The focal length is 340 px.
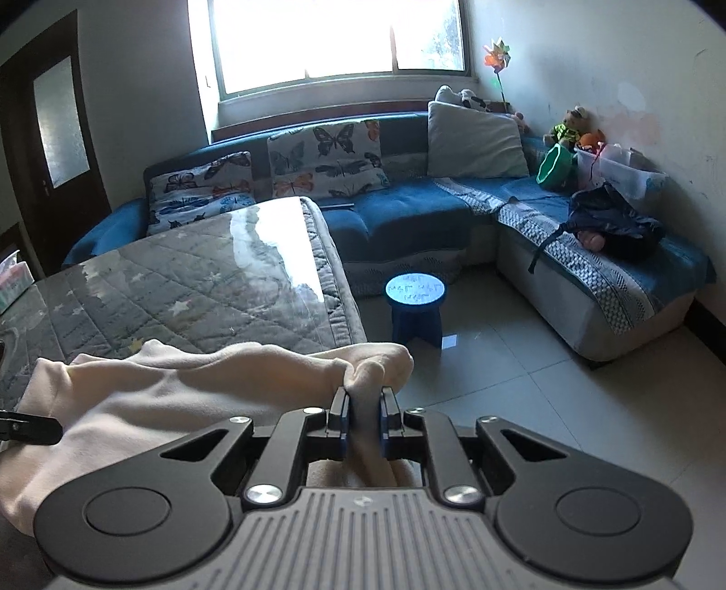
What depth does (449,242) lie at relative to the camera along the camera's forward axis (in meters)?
1.437

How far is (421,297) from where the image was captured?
1.110 meters

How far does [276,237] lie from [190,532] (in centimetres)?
40.3

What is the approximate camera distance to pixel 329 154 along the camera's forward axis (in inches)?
65.99

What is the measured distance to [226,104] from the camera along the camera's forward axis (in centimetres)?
206.3

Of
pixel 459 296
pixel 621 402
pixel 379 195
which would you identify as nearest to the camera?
pixel 621 402

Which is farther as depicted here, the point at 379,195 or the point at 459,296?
the point at 379,195

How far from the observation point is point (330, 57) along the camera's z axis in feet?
7.028

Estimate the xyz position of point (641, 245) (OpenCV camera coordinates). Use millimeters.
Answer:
(949, -231, 839)

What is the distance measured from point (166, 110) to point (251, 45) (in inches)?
41.64

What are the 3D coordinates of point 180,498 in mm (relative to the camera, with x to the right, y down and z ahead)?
(-34, 34, 48)

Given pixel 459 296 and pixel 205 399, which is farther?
pixel 459 296

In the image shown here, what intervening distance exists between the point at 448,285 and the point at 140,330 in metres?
1.369

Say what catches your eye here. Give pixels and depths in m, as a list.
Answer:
- cream garment (182, 386): 0.164 m
- small blue stool (416, 309): 1.094 m
- blue corner sofa (409, 204): 1.444 m
- dark bag (613, 223): 0.915 m

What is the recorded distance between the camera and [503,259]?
1420mm

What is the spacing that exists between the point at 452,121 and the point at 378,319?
1.285 meters

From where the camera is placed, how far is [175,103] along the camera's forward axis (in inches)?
59.01

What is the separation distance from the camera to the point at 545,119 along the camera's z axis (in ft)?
5.600
